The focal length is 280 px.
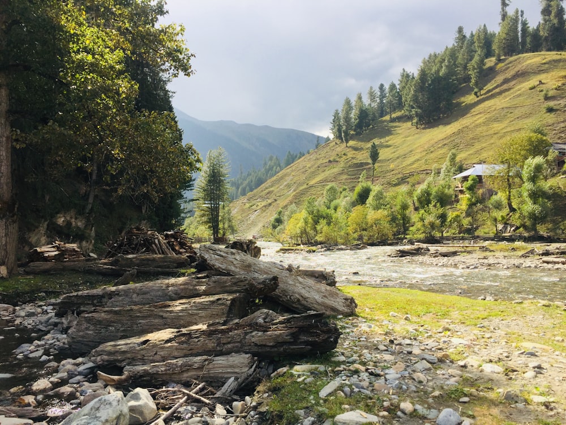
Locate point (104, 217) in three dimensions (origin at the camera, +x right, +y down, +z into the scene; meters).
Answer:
(-16.95, 0.51, 27.06)

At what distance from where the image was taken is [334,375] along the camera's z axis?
5.77 meters

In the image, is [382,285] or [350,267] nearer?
[382,285]

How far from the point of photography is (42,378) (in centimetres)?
658

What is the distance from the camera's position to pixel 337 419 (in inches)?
167

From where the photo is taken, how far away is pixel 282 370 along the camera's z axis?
6.03 m

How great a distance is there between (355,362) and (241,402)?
106 inches

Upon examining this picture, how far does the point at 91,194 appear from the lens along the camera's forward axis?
23.0 metres

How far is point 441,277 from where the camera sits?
29.2 m

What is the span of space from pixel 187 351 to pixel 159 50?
17762mm

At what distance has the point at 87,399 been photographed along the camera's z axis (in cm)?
548

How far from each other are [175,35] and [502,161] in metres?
79.9

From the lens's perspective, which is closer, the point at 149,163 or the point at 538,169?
the point at 149,163

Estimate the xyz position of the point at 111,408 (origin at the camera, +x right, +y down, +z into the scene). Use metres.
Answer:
(-2.68, 3.08, 4.46)

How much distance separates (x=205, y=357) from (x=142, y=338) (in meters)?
1.80

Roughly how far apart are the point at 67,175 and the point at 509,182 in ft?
282

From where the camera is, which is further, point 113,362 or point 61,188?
point 61,188

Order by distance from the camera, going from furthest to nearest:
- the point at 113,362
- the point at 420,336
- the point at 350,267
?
1. the point at 350,267
2. the point at 420,336
3. the point at 113,362

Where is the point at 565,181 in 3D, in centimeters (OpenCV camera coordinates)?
(7048, -771, 7100)

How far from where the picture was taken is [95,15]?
1627 centimetres

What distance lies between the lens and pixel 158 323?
7.70 m

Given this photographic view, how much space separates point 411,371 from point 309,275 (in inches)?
348

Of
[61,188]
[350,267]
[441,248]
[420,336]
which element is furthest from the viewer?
[441,248]
